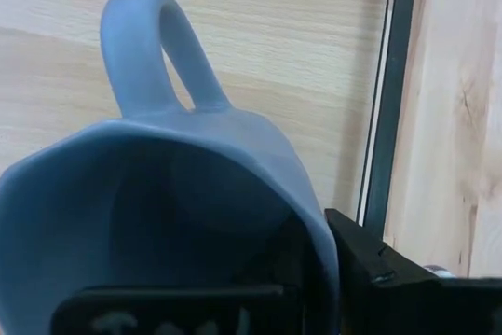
the blue-grey mug at pixel (146,203) forward separation from fingertips along the gripper's axis ... 1.3 centimetres.
distance camera to the handle at pixel (144,23) ... 7.9 centimetres.
the handle at pixel (144,23) vertical alignment error from the gripper's centerline, hand camera ... Up 6.4 centimetres.
the handle at pixel (144,23) lateral side relative to the gripper ... Left.
TCP lateral offset to the blue-grey mug at pixel (146,203) ... Left 6.5 centimetres.
